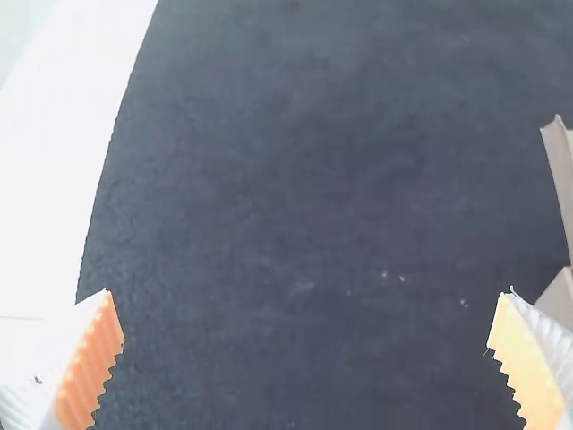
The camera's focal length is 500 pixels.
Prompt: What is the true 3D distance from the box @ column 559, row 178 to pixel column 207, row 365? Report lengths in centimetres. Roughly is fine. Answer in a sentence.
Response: The estimated distance from pixel column 207, row 365 to the box @ column 559, row 178 is 34 centimetres.

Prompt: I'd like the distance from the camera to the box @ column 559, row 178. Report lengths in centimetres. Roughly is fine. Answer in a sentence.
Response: Measured from the camera, the box @ column 559, row 178 is 37 centimetres away.

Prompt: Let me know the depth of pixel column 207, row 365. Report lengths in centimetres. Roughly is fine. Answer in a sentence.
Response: Along the camera's viewing axis, pixel column 207, row 365 is 39 centimetres out.

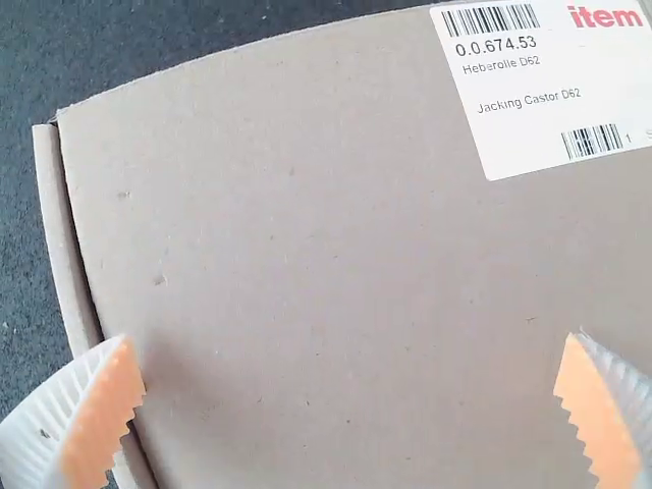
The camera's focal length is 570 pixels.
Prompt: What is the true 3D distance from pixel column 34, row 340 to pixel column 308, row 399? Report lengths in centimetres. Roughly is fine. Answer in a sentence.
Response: The estimated distance from pixel column 308, row 399 to pixel column 34, row 340 is 13 centimetres.

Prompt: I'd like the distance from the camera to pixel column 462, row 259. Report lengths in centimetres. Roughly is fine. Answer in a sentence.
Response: Measured from the camera, pixel column 462, row 259 is 12 centimetres away.

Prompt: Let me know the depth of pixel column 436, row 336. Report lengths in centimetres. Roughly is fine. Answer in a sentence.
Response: Along the camera's viewing axis, pixel column 436, row 336 is 12 centimetres out.

